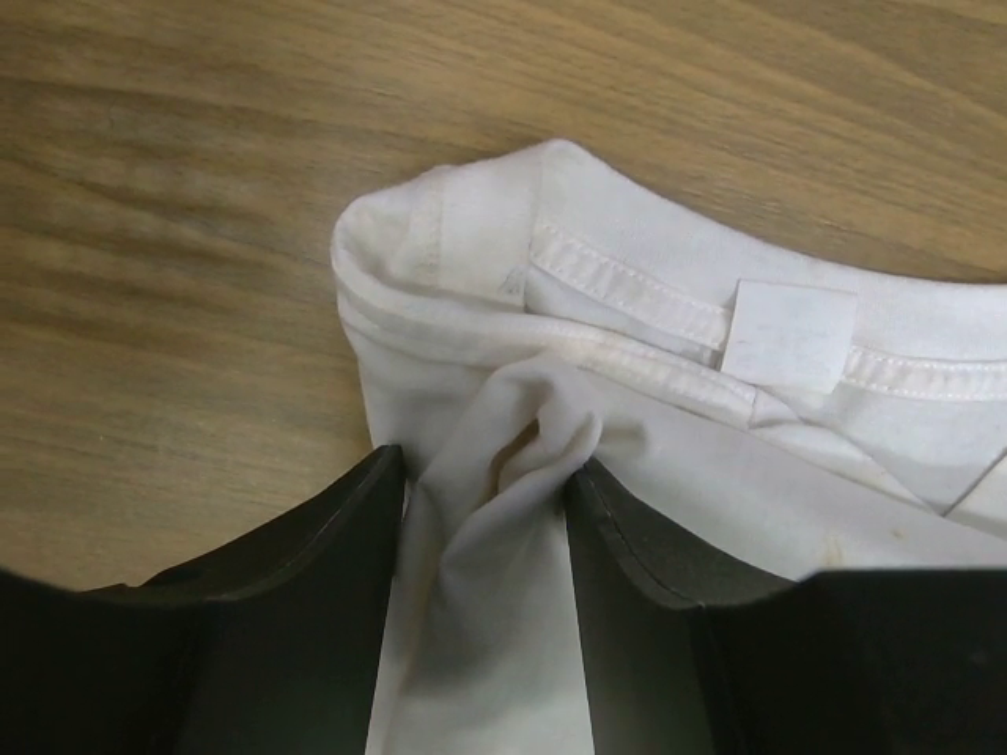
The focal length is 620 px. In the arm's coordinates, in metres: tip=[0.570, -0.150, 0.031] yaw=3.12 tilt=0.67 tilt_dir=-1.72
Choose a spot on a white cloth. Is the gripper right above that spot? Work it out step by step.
White cloth: pixel (504, 395)
Where the gripper would land: (481, 462)
Gap right in the picture ~ 0.006 m
Gap up in the picture ~ 0.017 m
Picture right, in the arm's axes = (cos(yaw), sin(yaw)) = (cos(3.12), sin(3.12)) = (-1.000, 0.022)
Picture up, in the arm's axes = (-sin(yaw), cos(yaw)) = (-0.022, -1.000)
Move = gap right * picture right + gap up * picture up = 0.006 * (-1.000, 0.022) + 0.017 * (-0.022, -1.000) = (-0.006, -0.017) m
Target = tip + move = (0.570, -0.150) + (-0.006, -0.017) = (0.564, -0.167) m
Length of the move = sqrt((-0.006)**2 + (-0.017)**2) = 0.018 m
Lined up (within 0.02 m)? 0.018 < 0.02, so yes
